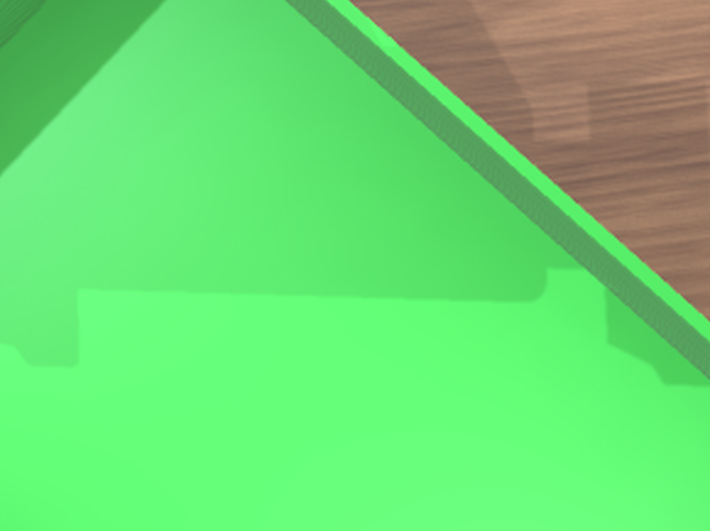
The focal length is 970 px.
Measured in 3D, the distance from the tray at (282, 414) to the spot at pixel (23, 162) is 0.067 m.
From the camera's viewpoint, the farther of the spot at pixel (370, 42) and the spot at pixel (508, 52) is the spot at pixel (508, 52).
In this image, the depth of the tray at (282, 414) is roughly 0.176 m.
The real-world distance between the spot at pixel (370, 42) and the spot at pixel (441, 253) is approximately 0.042 m.
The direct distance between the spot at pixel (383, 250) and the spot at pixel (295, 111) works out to 0.031 m.
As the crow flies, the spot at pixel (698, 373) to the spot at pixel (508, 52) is 0.069 m.
